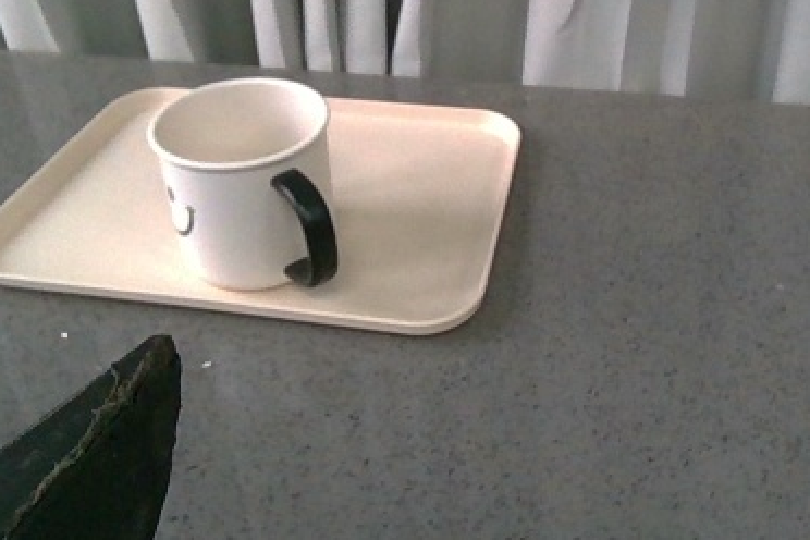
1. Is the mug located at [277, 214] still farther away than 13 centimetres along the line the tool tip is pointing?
Yes
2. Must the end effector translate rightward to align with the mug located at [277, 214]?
No
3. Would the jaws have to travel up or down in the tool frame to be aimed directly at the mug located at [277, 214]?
Down
